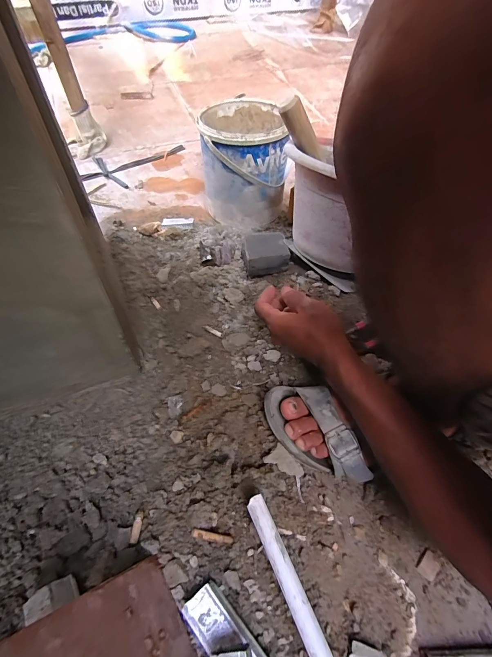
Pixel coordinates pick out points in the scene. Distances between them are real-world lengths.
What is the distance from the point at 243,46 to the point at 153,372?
54.36 inches

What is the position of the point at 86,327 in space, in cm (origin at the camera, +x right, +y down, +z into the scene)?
(-17.2, -0.1, 34.7)

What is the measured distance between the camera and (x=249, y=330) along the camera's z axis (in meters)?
0.49

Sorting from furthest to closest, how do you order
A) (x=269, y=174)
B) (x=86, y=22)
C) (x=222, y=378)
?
(x=86, y=22) > (x=269, y=174) > (x=222, y=378)

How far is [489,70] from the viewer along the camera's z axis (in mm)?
94

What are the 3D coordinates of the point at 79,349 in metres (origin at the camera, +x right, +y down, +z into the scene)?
(-0.195, 0.025, 0.378)

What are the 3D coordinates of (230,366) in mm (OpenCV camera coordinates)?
(-22, 53, 454)

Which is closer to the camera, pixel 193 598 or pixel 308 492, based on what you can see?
pixel 193 598

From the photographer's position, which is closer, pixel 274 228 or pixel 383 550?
pixel 383 550

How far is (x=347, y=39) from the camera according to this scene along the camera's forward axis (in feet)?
4.33

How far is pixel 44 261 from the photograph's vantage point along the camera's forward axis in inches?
10.33

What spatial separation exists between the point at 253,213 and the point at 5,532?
25.02 inches

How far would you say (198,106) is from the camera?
3.339ft

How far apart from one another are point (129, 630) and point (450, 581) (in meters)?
0.32

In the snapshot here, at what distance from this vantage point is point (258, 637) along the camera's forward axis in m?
0.28

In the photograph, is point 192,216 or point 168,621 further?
point 192,216

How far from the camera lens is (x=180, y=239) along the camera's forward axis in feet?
2.21

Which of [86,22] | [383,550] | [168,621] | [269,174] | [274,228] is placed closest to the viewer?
[168,621]

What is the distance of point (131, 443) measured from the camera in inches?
16.16

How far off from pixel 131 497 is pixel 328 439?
227 mm

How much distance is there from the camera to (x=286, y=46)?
4.121 feet

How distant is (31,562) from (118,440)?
0.14m

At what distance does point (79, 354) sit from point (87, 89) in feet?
3.49
